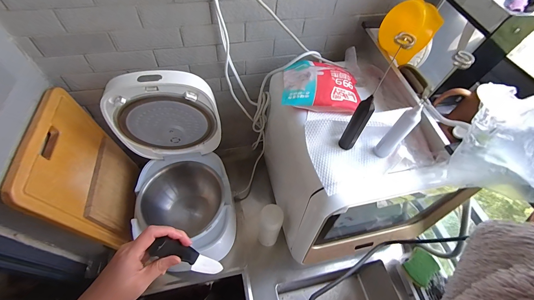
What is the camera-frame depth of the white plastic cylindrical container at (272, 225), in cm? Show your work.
Opposite edges: (274, 204), (266, 246)
Actual size parallel to the image plane ≈ 12.8 cm
Size in pixels = √((274 - 266)² + (246 - 204)²) = 43 px
Focal length ≈ 240 px
Depth = focal length · actual size / size in pixels = 240 · 12.8 / 43 = 71.4 cm
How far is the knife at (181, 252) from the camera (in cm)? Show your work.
Opposite edges: (150, 244), (222, 267)
Actual size parallel to the image plane ≈ 12.5 cm
Size in pixels = √((222 - 150)² + (267 - 244)²) = 76 px
Depth = focal length · actual size / size in pixels = 240 · 12.5 / 76 = 39.5 cm
